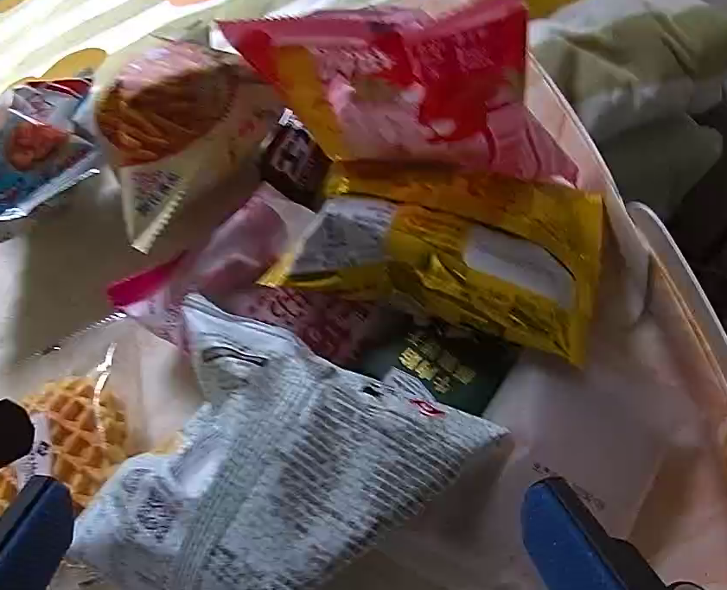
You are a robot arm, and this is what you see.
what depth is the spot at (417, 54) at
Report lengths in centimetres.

Close to 14.3 cm.

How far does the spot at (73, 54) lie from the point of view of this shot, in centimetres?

Approximately 64.9 cm.

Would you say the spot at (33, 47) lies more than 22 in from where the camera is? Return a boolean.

True

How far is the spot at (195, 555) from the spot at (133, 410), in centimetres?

Just about 10.7 cm.

